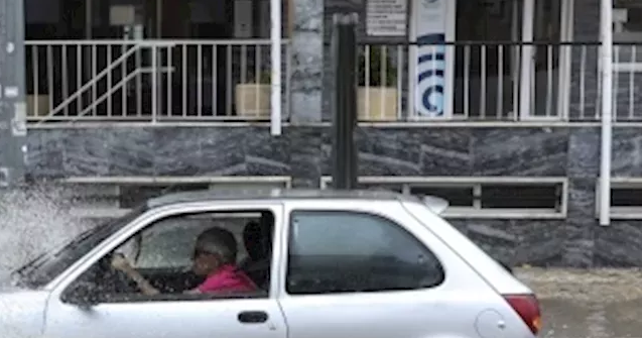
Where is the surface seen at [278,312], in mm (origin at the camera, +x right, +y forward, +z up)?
(-219, 5290, -738)

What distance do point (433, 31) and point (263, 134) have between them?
3262mm

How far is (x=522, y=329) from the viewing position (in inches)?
216

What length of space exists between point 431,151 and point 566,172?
1.53 metres

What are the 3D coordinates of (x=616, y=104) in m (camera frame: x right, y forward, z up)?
(3.80, 13.66, 0.83)

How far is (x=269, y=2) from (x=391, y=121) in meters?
2.60

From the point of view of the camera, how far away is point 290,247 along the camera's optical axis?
216 inches

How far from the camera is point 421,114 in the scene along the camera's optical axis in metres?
12.8

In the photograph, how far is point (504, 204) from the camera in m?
12.0

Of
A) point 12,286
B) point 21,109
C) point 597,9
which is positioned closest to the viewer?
point 12,286

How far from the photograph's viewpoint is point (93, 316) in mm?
5179

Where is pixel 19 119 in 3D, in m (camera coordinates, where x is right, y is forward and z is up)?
(-2.24, 7.53, 0.37)

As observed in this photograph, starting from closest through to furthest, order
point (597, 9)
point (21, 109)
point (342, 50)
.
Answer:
1. point (21, 109)
2. point (342, 50)
3. point (597, 9)

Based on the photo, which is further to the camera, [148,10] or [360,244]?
[148,10]

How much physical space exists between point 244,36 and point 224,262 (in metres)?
9.53

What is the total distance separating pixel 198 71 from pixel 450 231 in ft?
27.8

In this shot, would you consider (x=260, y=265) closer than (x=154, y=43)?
Yes

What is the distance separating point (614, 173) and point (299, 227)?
7138 mm

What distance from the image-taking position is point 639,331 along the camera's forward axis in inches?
352

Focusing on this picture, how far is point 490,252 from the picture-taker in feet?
38.5

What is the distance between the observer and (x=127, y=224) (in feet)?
18.2

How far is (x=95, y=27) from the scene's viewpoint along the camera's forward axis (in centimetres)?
1519
